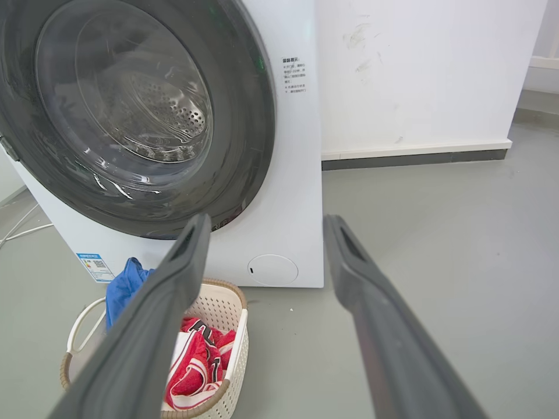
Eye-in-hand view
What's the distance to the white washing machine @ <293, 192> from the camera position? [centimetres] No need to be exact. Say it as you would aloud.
fifty-two centimetres
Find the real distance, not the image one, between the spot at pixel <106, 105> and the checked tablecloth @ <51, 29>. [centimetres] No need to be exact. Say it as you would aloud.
checked tablecloth not visible
